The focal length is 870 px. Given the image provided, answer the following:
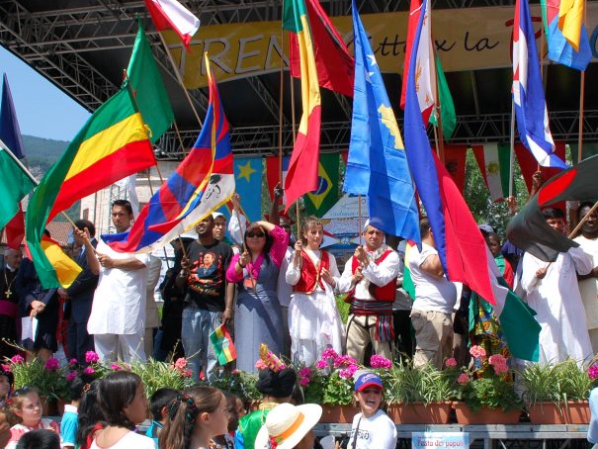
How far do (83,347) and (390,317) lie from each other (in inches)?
114

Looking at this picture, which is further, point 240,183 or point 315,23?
point 240,183

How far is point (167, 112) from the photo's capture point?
7953mm

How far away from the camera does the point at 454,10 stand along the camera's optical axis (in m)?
12.3

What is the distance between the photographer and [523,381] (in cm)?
591

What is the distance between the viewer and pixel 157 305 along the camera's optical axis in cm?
914

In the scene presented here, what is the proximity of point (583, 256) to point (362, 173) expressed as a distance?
218cm

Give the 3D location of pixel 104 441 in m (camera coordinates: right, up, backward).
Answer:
(-0.88, -0.99, -4.05)

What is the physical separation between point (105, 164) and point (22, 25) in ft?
26.4

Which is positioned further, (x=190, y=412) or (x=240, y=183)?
(x=240, y=183)

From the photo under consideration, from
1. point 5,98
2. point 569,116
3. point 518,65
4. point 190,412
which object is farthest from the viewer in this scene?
point 569,116

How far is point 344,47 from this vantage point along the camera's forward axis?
782 cm

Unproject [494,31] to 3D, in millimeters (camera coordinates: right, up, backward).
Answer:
(2802, 2773, -12260)

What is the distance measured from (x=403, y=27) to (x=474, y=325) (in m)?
6.10

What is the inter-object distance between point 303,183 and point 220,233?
158cm

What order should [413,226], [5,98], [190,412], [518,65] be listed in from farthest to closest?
[5,98] > [518,65] > [413,226] > [190,412]

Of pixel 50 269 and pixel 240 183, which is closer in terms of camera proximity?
pixel 50 269

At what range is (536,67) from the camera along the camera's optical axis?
24.0 ft

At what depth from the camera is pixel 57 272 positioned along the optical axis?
22.6ft

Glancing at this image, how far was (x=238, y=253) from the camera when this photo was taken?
7623 mm

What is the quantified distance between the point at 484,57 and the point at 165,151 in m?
8.02

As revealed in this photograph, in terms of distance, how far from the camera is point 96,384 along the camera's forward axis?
4208mm

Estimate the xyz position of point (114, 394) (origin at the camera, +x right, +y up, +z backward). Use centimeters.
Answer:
(-84, -77, -404)
